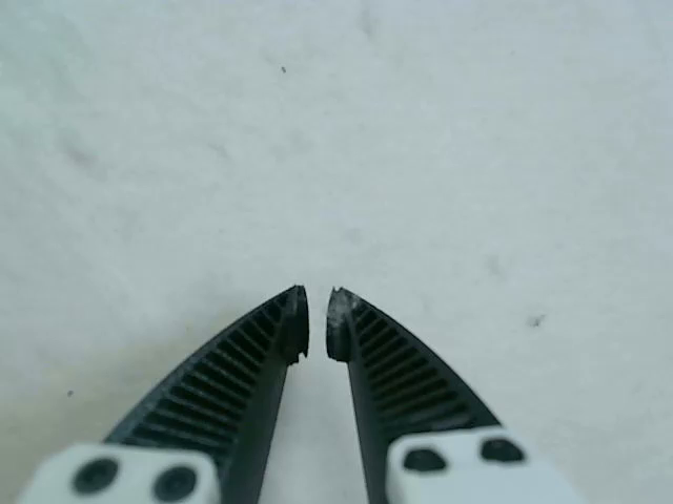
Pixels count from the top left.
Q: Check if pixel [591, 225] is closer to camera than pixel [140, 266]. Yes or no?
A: No.
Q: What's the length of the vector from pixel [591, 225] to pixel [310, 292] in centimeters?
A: 9.6 cm.
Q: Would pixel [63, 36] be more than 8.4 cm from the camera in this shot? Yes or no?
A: Yes.
